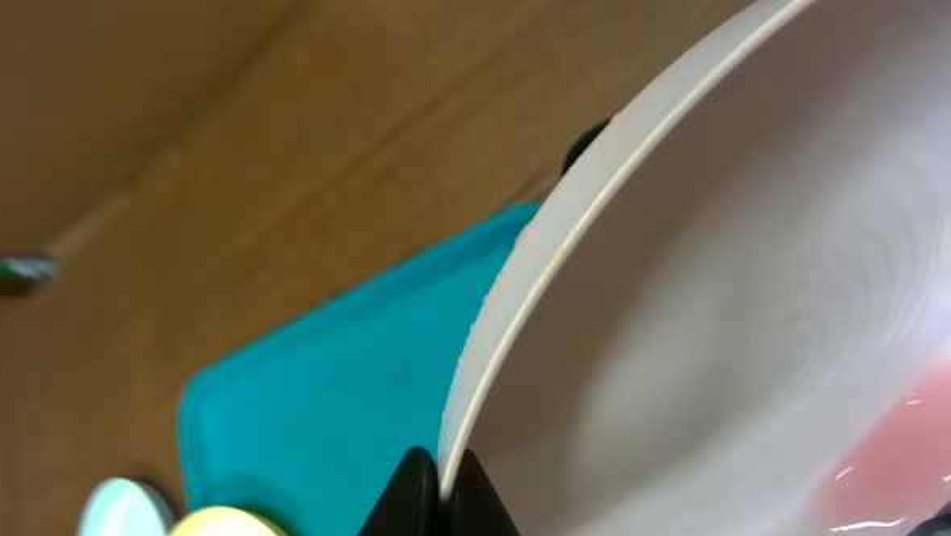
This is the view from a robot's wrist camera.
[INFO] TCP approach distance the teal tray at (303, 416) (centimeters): 25
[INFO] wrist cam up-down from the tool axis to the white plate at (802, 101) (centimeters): 6 up
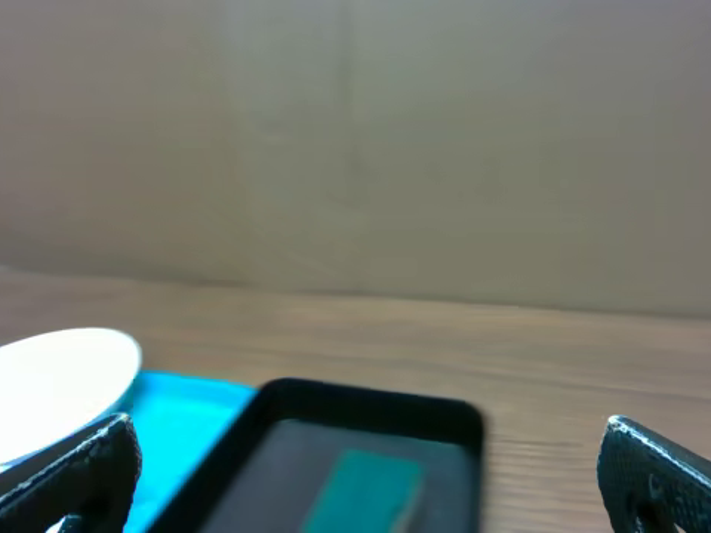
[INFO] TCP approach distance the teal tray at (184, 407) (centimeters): 27
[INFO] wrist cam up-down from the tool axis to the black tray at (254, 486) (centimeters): 22 down
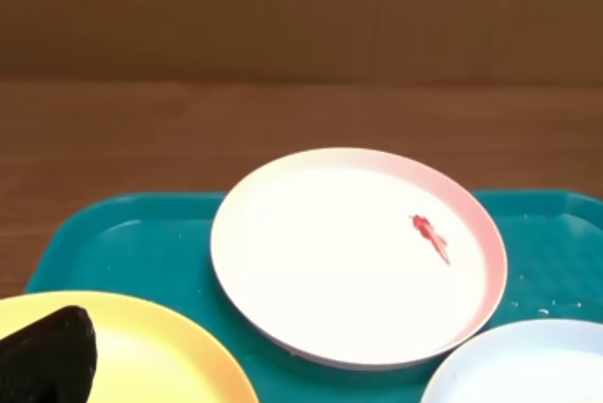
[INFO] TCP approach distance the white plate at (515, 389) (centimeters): 12
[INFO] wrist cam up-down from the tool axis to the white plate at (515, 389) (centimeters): 16 down
